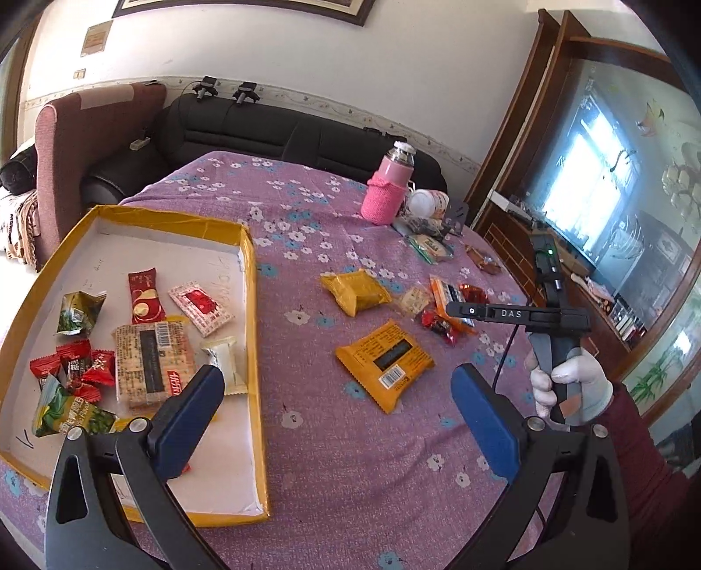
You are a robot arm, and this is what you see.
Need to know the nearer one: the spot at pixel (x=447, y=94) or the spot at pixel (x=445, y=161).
spot at pixel (x=447, y=94)

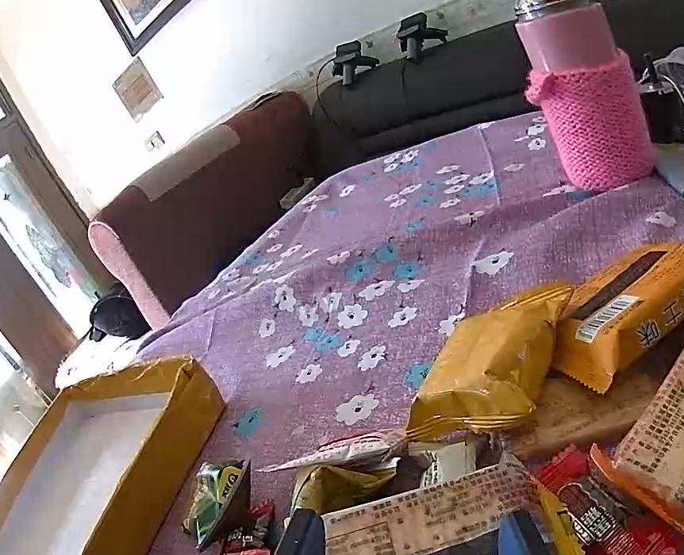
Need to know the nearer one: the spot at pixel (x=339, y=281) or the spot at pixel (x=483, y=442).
spot at pixel (x=483, y=442)

